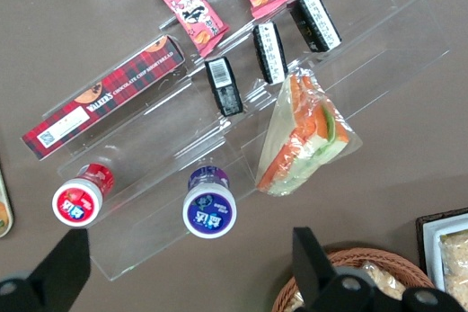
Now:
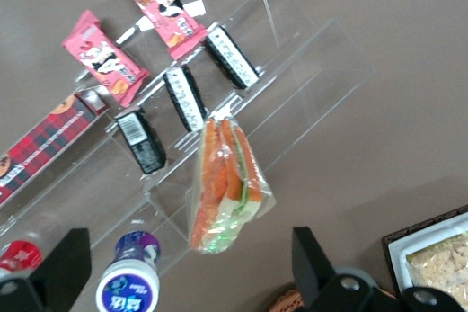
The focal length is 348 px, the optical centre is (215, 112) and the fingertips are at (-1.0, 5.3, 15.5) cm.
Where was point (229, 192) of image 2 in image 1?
[319, 131]
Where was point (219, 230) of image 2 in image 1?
[296, 168]
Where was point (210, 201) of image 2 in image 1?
[299, 137]
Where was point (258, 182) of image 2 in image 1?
[344, 126]
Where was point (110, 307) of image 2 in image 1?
[194, 220]
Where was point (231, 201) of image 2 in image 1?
[320, 139]
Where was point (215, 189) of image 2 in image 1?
[307, 126]
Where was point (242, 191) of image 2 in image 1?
[331, 131]
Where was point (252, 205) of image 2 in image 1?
[339, 145]
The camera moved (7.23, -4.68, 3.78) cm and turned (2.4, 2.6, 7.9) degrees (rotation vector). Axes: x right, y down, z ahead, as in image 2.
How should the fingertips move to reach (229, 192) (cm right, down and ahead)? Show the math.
Same point in image 1: (319, 131)
Lens distortion: small
Without the rotation = (319, 131) rotated by (-2.4, -2.6, -7.9) degrees = (305, 132)
Shift in x = 305 - 229 = 76 px
Pixels from centre = 305 - 215 = 90 px
Depth = (focal length * move right - pixels from centre * move ahead) / shift = (348 * 7.23 - 90 * 3.78) / 76 = (2516.04 - 340.2) / 76 = 2175.84 / 76 = 28.6 cm
Right of the camera = (x - centre x) * depth / focal length = (229 - 215) * 28.6 / 348 = 1.2 cm
Down from the camera = (y - centre y) * depth / focal length = (192 - 112) * 28.6 / 348 = 6.6 cm
Offset = (right, down, depth) - fingertips = (1.2, 6.6, 28.6) - (-1.0, 5.3, 15.5) = (2.2, 1.3, 13.1) cm
Would the fingertips close on that exact spot? no
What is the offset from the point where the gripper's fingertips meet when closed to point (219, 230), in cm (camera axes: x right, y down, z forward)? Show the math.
Same point in image 1: (296, 168)
Lens distortion: small
Without the rotation = (296, 168) rotated by (-2.4, -2.6, -7.9) degrees = (288, 172)
Shift in x = 288 - 219 = 69 px
Pixels from centre = 288 - 215 = 73 px
Depth = (focal length * move right - pixels from centre * move ahead) / shift = (348 * 7.23 - 73 * 3.78) / 69 = (2516.04 - 275.94) / 69 = 2240.1 / 69 = 32.5 cm
Right of the camera = (x - centre x) * depth / focal length = (219 - 215) * 32.5 / 348 = 0.4 cm
Down from the camera = (y - centre y) * depth / focal length = (230 - 112) * 32.5 / 348 = 11.0 cm
Offset = (right, down, depth) - fingertips = (0.4, 11.0, 32.5) - (-1.0, 5.3, 15.5) = (1.4, 5.7, 17.0) cm
Would the fingertips close on that exact spot? no
